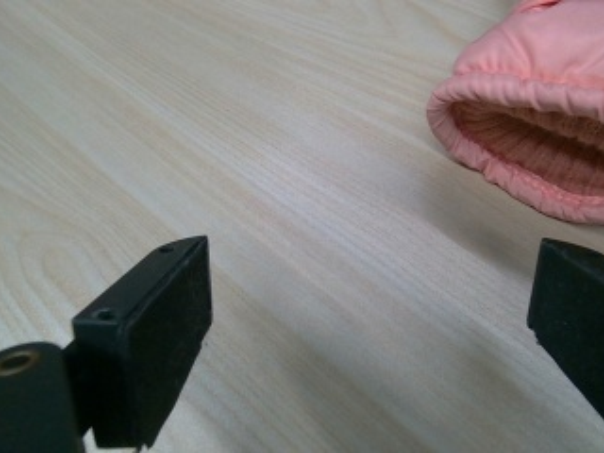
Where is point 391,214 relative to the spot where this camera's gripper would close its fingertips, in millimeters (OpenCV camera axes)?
(15, -11, 29)

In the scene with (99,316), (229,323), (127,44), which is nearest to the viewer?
(99,316)

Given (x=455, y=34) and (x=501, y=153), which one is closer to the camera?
(x=501, y=153)

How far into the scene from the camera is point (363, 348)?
12.1cm

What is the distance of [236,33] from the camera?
0.199 m

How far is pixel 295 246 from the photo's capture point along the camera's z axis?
14.0cm

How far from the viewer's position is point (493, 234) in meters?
0.130

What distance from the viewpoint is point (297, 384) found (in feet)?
0.392

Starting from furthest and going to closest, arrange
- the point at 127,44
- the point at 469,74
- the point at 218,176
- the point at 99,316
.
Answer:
the point at 127,44 → the point at 218,176 → the point at 469,74 → the point at 99,316

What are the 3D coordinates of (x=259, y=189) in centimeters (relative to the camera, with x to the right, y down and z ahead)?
(-1.5, -1.4, 15.4)

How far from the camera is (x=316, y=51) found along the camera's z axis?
18.4 centimetres

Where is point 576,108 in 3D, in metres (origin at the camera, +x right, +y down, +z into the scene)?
(0.064, -0.028, 0.091)

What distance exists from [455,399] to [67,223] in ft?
0.483

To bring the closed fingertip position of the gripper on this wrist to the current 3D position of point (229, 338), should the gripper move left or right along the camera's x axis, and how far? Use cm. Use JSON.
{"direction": "left", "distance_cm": 3.9}

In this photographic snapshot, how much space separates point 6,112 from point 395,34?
18.0 centimetres

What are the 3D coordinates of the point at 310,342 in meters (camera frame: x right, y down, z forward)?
(0.003, 0.035, 0.124)

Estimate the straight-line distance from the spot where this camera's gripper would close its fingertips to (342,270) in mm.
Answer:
23

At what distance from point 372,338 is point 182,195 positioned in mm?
88

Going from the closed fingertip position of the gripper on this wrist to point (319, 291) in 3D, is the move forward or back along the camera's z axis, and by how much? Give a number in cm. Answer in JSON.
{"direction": "forward", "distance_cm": 2.0}

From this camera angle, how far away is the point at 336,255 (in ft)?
0.447

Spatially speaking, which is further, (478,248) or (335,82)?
(335,82)

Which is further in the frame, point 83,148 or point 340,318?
point 83,148

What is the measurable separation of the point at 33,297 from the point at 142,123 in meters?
0.079

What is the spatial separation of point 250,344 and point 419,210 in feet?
0.233

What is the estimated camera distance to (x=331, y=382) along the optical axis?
0.118 metres

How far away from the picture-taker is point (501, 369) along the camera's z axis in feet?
0.367

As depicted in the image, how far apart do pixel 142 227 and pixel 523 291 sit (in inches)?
5.16
